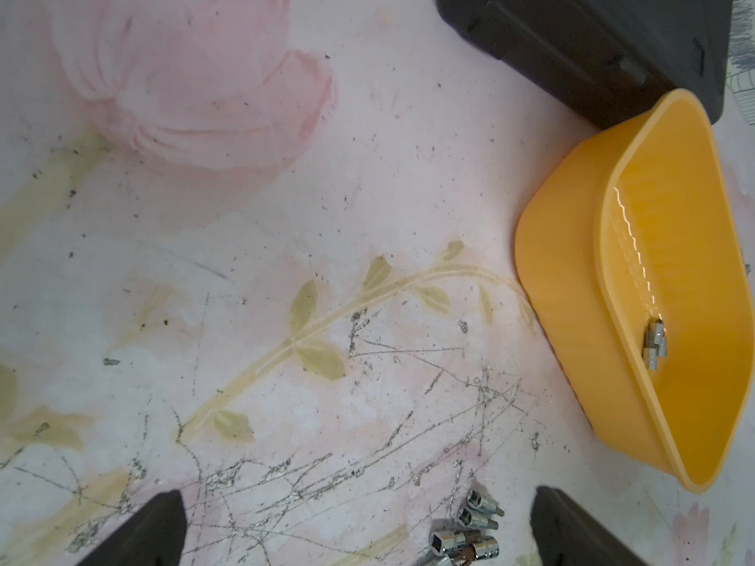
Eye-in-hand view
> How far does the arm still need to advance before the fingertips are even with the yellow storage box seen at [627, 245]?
245 millimeters
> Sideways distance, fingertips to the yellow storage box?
Right 233 millimeters
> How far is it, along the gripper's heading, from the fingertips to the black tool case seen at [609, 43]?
185 millimeters
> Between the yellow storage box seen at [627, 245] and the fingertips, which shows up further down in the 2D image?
The fingertips
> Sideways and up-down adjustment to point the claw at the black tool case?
Right 141 millimeters, then up 116 millimeters
